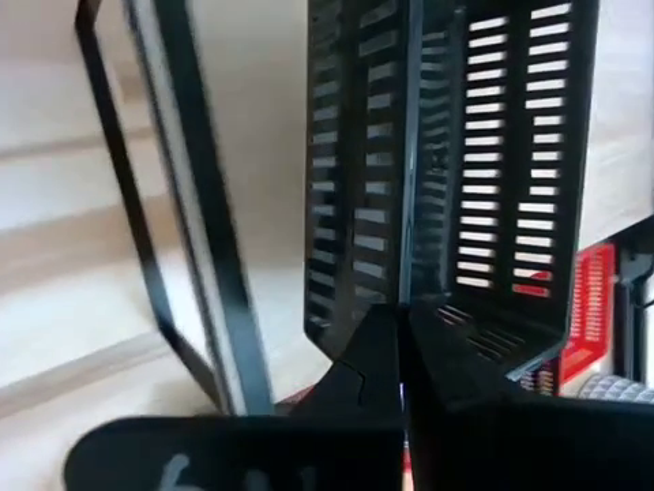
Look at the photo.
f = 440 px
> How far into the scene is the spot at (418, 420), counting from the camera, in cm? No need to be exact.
About 7 cm.
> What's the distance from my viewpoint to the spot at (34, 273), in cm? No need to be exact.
Somewhere near 27 cm.
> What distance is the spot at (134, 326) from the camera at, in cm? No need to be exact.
31 cm, roughly.
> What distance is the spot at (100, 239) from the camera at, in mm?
287 mm, roughly.
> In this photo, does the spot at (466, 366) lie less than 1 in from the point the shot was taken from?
no
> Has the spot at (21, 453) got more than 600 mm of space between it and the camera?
no
